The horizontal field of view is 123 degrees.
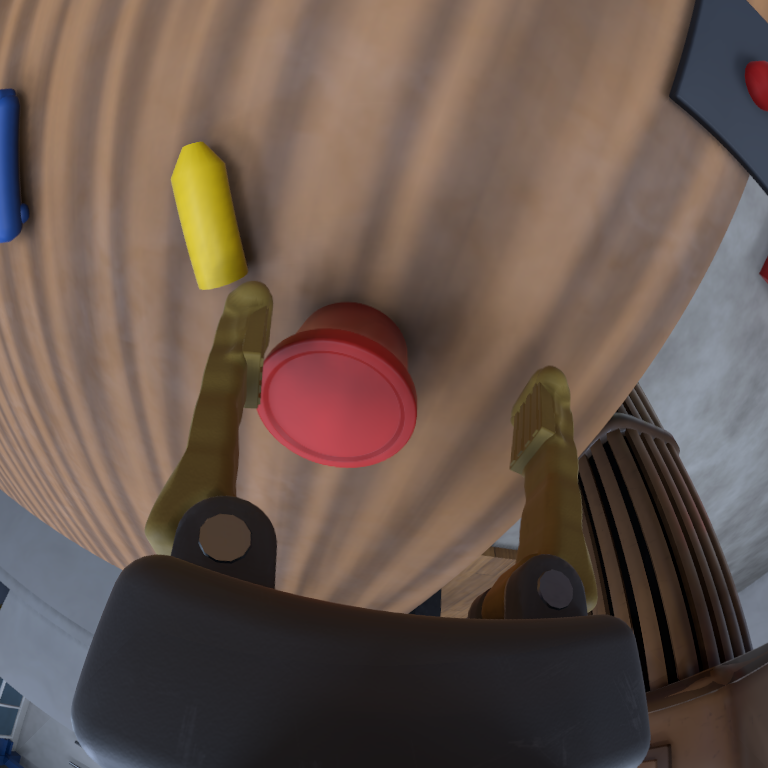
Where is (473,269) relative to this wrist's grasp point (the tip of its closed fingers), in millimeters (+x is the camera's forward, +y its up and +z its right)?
(23, 41, 34)

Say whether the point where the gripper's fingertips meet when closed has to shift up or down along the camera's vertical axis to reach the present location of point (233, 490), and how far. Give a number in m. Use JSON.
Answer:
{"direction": "down", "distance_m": 0.034}

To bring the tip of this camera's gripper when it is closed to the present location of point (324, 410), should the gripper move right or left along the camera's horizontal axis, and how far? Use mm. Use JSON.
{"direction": "left", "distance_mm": 33}

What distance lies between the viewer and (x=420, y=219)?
0.481 ft

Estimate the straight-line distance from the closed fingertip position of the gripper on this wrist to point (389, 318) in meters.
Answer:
0.04

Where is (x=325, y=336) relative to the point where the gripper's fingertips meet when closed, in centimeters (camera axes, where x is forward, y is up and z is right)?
(-0.3, 0.6, -2.9)

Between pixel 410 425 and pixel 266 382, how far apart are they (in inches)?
2.50

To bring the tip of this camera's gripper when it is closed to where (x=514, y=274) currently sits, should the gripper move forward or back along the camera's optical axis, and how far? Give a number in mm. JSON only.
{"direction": "forward", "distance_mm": 21}

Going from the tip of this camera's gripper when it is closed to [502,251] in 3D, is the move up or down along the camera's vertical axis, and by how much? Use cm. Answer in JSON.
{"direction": "up", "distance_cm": 4.9}

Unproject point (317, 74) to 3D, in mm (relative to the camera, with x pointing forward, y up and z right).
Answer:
(110, 130, -28)

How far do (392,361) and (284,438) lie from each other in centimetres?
6.7

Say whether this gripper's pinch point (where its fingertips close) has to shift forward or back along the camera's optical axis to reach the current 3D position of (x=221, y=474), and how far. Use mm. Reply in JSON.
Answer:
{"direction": "back", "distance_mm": 71}

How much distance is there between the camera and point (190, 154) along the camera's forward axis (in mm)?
115

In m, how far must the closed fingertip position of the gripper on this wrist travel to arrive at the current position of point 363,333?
0.02

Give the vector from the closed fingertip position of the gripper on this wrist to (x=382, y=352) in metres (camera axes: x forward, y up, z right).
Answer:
(0.001, 0.000, -0.008)

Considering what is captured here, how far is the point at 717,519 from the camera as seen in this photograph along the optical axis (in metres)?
1.70

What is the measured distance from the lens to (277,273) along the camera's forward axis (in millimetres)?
168

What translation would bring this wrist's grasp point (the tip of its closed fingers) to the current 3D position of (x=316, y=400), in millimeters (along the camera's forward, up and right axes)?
(15, -19, -36)

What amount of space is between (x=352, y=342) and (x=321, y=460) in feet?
0.23

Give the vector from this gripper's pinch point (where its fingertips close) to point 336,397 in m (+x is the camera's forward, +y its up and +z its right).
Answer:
(0.013, -0.018, -0.027)
